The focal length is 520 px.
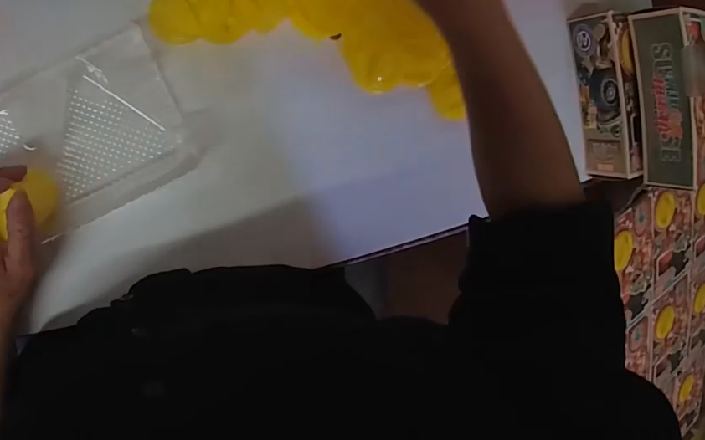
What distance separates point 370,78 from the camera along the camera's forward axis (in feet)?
1.469

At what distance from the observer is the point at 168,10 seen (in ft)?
1.178

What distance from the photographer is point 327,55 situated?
0.437 metres

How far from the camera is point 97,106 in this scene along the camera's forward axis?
0.358m

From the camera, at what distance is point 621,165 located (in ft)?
1.737

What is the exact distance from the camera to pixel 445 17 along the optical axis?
278 millimetres

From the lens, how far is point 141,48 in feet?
1.203

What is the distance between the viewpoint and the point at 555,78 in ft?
1.833

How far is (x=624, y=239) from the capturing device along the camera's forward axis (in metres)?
0.584
